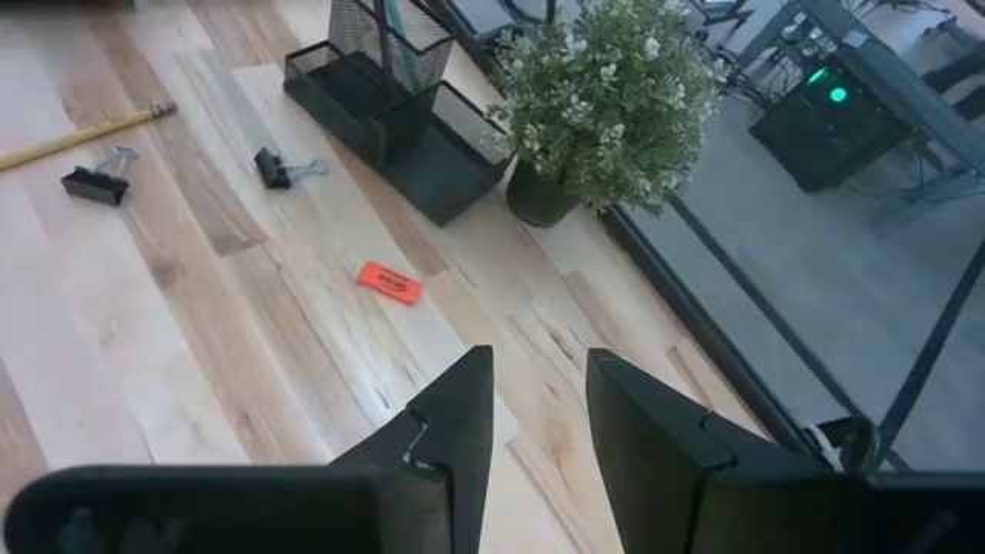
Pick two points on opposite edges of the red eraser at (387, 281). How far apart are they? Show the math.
Real size: about 5.1 cm
Edges: (360, 270), (418, 294)
Size in the image = sqrt((418 - 360)^2 + (294 - 270)^2) = 63 px
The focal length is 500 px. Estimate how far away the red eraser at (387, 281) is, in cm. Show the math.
Depth = focal length * real size / size in the image = 500 * 5.1 / 63 = 40.5 cm
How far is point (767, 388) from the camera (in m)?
0.50
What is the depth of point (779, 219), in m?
2.32
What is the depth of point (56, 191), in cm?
35.2
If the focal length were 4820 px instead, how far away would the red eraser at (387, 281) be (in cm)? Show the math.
Depth = focal length * real size / size in the image = 4820 * 5.1 / 63 = 390.2 cm
